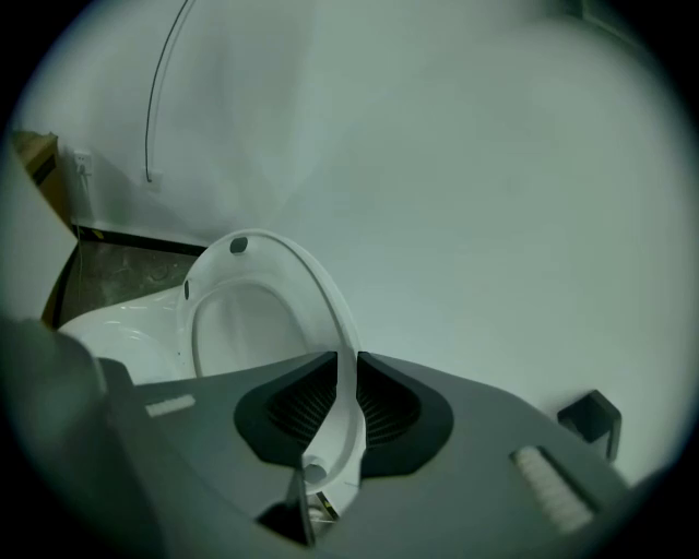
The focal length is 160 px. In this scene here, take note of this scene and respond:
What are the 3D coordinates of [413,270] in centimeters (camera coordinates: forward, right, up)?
(25.5, 10.2, 0.9)

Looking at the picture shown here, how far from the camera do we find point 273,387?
0.063m

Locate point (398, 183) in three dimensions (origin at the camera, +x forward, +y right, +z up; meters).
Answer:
(0.286, 0.092, 0.176)

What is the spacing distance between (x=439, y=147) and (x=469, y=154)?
2.74 inches

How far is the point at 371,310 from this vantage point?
0.255 m

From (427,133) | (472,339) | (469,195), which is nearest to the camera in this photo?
(472,339)

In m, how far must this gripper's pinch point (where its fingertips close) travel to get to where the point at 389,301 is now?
0.163

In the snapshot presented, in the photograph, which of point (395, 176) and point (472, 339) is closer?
point (472, 339)

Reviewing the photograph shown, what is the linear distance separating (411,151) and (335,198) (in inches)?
7.82

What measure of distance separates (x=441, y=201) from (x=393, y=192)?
0.296 feet

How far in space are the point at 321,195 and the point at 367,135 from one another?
199 mm

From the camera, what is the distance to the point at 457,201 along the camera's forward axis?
0.259 metres

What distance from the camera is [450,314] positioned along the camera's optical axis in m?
0.233

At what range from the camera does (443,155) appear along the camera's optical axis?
27.9 centimetres

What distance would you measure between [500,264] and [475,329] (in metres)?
0.121

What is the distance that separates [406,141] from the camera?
0.303 metres

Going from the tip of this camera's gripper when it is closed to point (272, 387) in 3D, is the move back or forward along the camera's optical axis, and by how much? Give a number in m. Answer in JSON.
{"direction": "back", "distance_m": 0.044}

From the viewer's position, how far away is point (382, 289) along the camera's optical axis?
258 mm

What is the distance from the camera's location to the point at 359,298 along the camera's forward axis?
0.261 metres

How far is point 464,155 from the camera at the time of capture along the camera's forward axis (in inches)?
10.68

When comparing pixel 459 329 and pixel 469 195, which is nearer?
pixel 459 329

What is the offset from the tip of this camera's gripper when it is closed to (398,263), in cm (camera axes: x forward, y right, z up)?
(15.5, 8.5, 7.3)

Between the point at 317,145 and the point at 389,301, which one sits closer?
the point at 389,301

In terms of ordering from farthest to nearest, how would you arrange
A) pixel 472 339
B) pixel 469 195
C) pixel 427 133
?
pixel 427 133 → pixel 469 195 → pixel 472 339

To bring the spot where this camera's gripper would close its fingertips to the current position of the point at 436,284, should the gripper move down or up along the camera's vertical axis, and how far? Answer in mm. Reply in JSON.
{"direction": "up", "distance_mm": 39}

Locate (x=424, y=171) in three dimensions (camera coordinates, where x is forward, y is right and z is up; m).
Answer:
(0.281, 0.148, 0.207)
